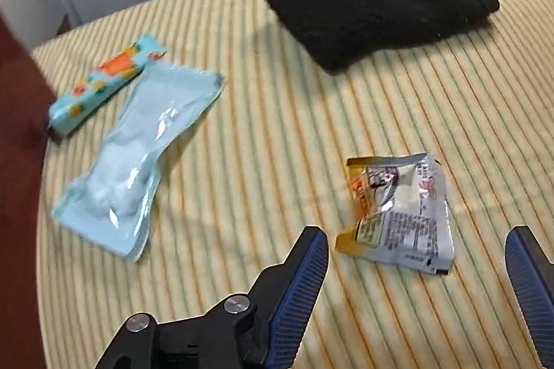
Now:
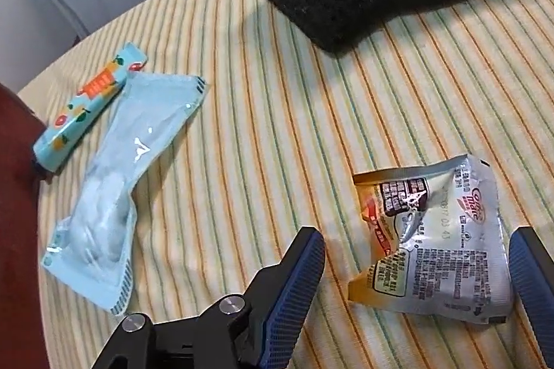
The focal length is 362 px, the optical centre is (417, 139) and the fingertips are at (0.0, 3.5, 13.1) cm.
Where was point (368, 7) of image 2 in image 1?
[360, 40]
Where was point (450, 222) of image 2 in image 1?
[413, 197]
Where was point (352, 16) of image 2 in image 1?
[349, 44]
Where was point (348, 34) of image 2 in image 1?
[343, 58]
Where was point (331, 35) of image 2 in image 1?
[332, 57]
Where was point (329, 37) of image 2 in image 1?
[330, 58]
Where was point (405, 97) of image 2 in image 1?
[383, 111]
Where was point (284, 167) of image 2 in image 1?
[288, 151]
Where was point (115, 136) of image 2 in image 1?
[137, 111]
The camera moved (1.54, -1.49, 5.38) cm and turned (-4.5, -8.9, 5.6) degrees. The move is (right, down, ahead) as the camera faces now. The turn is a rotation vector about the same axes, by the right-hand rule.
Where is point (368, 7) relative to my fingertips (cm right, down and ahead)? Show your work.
Match in image 1: (360, 40)
Lens distortion: small
With the camera's turn undone = (360, 40) rotated by (4.5, 8.9, -5.6) degrees = (405, 14)
Parallax in x = 405 − 368 = 37 px
Pixels from centre = 405 − 417 = -12 px
Depth = (focal length × move right − pixels from centre × move ahead) / parallax = (362 × 1.54 − (-12) × 5.38) / 37 = (557.48 − (-64.56)) / 37 = 622.04 / 37 = 16.8 cm
Right of the camera ≈ -2.4 cm
Down from the camera ≈ -6.5 cm
From the fingertips = (right, down, depth) − fingertips = (-2.4, -6.5, 16.8) − (0.0, 3.5, 13.1) = (-2.4, -10.0, 3.7) cm
Between the fingers? no
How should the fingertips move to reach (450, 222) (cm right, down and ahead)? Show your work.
Match in image 1: (413, 197)
Lens distortion: small
With the camera's turn undone = (413, 197) rotated by (4.5, 8.9, -5.6) degrees = (474, 166)
Parallax in y = 166 − 222 = -56 px
Pixels from centre = 166 − 139 = 27 px
Depth = (focal length × move down − pixels from centre × move ahead) / parallax = (362 × (-1.49) − 27 × 5.38) / (-56) = (-539.38 − 145.26) / (-56) = -684.64 / (-56) = 12.2 cm
Right of the camera = (x − centre x) × depth / focal length = (450 − 417) × 12.2 / 362 = 1.1 cm
Down from the camera = (y − centre y) × depth / focal length = (222 − 139) × 12.2 / 362 = 2.8 cm
From the fingertips = (right, down, depth) − fingertips = (1.1, 2.8, 12.2) − (0.0, 3.5, 13.1) = (1.1, -0.7, -0.9) cm
Between the fingers? yes
